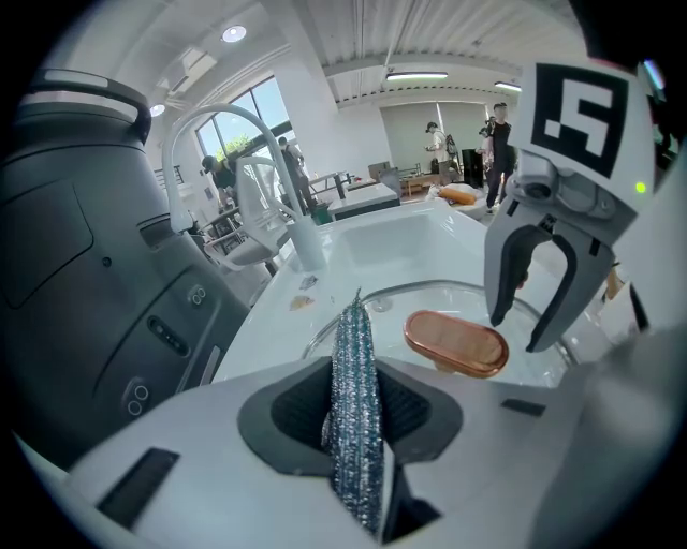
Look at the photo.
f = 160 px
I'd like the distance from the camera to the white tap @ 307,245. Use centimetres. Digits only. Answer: 32.6
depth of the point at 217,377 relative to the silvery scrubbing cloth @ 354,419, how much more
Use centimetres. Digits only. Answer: 9.1
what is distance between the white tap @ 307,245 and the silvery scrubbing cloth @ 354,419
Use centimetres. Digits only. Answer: 30.7
